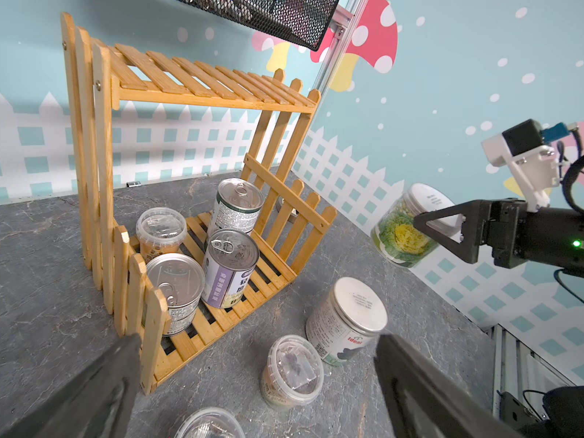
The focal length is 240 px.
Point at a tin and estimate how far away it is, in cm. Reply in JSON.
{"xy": [231, 257], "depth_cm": 33.1}
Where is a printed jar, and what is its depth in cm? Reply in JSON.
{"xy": [350, 318], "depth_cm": 32.7}
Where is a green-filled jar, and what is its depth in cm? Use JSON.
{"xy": [404, 245], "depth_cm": 36.7}
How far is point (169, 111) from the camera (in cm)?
53.1
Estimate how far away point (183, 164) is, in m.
0.639
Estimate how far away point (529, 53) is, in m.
0.488
